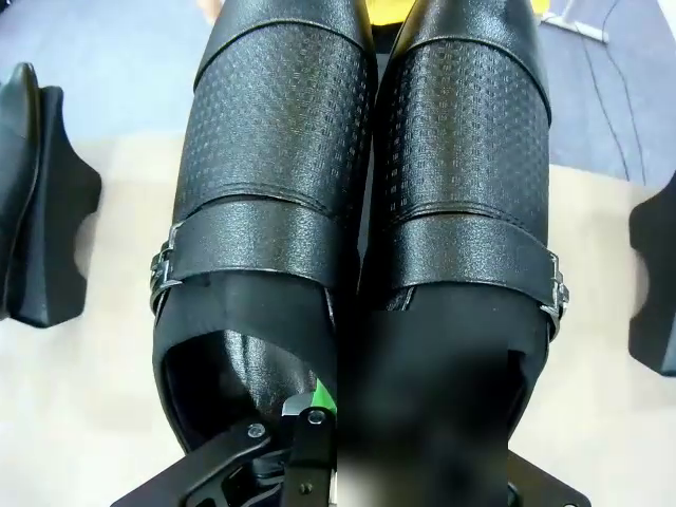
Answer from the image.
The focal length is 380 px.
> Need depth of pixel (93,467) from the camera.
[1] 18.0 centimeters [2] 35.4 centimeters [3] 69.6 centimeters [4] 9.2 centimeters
2
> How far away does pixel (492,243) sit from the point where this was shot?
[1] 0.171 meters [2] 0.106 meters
2
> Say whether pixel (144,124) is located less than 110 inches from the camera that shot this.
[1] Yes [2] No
1
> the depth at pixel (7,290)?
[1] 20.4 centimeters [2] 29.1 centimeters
2
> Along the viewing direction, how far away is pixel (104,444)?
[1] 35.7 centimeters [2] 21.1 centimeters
1
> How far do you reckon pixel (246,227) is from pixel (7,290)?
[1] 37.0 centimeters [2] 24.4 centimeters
1
